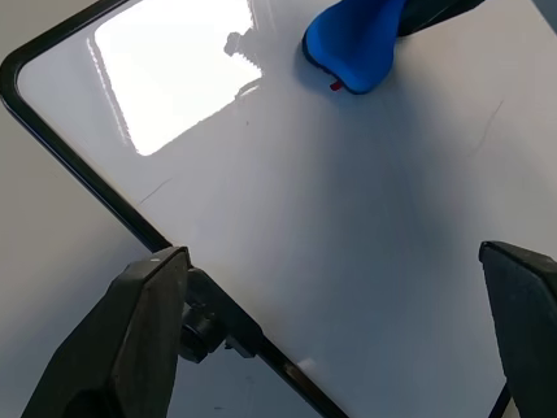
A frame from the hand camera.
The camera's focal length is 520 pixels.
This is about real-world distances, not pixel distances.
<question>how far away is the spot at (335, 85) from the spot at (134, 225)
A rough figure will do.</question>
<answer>The distance is about 0.10 m.</answer>
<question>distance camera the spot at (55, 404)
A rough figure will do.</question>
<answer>The depth is 0.07 m.</answer>
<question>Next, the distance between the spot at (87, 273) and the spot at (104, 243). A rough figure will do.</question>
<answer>Looks like 0.01 m.</answer>
